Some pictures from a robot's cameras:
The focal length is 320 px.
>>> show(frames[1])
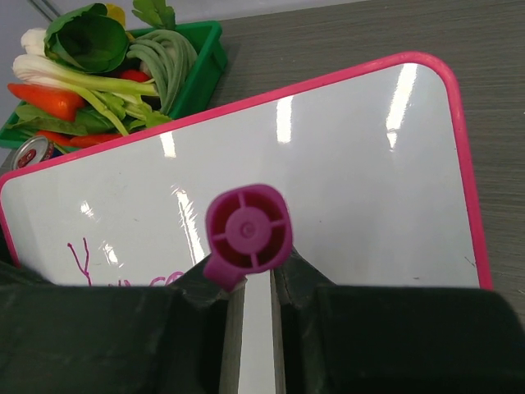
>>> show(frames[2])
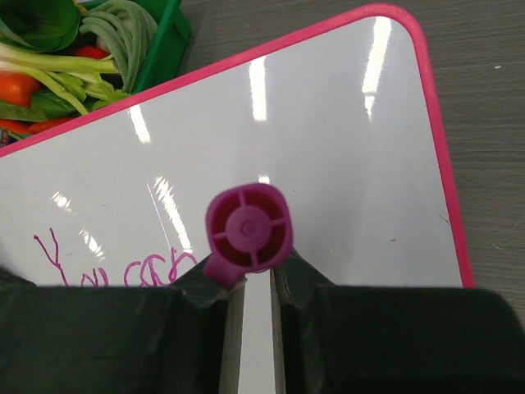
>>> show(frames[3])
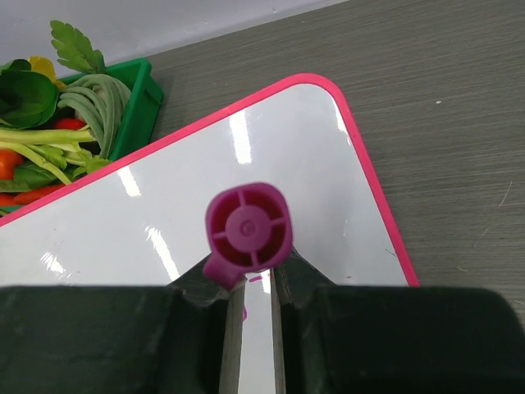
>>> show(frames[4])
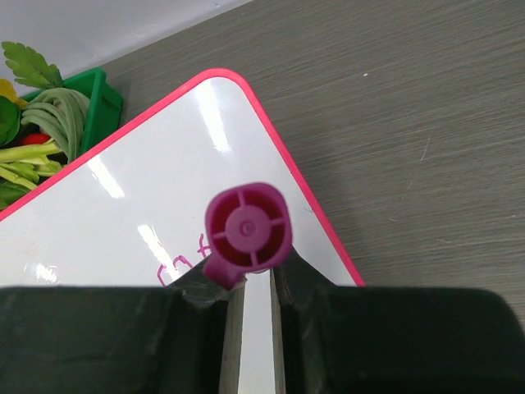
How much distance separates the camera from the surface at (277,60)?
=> 0.438 m
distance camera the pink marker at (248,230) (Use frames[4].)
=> 0.071 m
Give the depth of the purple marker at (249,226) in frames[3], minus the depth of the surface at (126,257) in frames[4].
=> -0.179 m
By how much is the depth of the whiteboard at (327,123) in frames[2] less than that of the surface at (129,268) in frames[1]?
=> 0.064 m
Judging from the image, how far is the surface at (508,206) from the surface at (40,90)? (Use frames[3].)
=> 0.559 m
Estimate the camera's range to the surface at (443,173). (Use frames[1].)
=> 0.171 m
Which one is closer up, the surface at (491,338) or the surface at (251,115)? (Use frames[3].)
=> The surface at (491,338)
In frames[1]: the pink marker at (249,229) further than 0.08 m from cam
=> No
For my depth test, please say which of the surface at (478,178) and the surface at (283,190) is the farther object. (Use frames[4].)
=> The surface at (478,178)
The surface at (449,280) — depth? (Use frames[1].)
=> 0.178 m
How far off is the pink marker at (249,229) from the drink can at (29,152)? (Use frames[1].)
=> 0.381 m
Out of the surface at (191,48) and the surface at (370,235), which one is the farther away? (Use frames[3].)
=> The surface at (191,48)
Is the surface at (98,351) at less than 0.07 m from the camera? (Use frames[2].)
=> Yes
